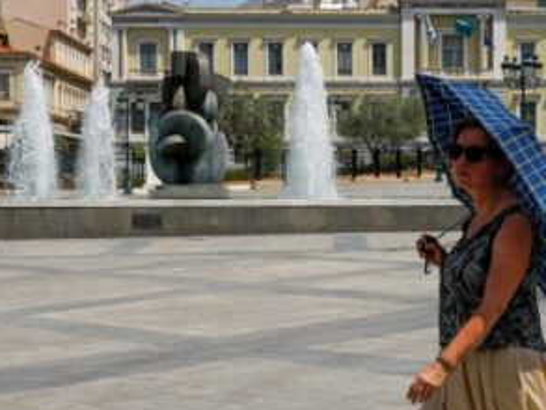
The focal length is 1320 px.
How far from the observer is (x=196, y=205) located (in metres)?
20.6

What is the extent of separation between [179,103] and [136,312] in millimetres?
12736

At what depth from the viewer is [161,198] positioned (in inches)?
926

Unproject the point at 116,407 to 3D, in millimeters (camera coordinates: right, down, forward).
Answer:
(-834, 1085, 7154)

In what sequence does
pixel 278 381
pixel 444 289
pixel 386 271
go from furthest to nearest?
pixel 386 271
pixel 278 381
pixel 444 289

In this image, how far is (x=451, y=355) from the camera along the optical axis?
135 inches

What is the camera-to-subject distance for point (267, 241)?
19583 mm

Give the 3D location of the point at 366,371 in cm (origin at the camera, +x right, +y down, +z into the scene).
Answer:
(57, 102, 801)

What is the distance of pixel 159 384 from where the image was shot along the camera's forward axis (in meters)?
7.81

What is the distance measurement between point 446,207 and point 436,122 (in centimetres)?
1748

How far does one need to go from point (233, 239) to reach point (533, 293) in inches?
649

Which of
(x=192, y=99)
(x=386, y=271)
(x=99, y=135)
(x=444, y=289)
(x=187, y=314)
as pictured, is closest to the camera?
(x=444, y=289)

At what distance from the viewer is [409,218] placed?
827 inches

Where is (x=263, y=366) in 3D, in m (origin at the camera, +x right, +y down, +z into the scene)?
(-0.06, 1.02, 8.38)

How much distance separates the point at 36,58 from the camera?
253ft

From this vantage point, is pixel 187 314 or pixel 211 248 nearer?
pixel 187 314

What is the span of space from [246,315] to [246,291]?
1.83 metres

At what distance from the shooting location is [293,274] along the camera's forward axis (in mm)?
14272

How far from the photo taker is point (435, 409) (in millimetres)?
3625

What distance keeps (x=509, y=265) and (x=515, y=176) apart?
0.24m

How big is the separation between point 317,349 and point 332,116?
70603 mm

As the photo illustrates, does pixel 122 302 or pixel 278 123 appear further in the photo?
pixel 278 123

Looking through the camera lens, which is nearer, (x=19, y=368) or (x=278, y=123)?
(x=19, y=368)
